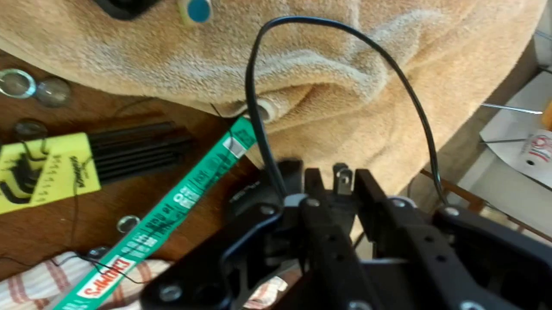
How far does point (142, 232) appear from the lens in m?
0.264

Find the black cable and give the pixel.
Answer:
(250, 77)

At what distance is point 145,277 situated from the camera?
30.8 centimetres

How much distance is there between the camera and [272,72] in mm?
267

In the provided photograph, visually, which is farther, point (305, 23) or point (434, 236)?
point (305, 23)

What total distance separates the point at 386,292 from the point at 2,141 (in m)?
0.255

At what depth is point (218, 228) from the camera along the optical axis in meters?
0.348

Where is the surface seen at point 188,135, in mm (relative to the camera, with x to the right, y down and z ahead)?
(-79, -18, 278)

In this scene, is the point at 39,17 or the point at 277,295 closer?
the point at 39,17

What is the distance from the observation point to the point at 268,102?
268 mm

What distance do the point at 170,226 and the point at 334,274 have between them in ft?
0.740

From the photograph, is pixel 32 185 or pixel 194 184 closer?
pixel 32 185

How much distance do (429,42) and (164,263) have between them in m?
0.372

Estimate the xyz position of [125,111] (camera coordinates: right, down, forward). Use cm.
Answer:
(-11.9, -3.5, 24.6)

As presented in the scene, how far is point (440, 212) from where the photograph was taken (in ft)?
0.391

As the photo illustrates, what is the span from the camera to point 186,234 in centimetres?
32.8

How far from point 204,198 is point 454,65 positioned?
346mm

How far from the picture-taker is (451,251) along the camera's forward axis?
0.299ft
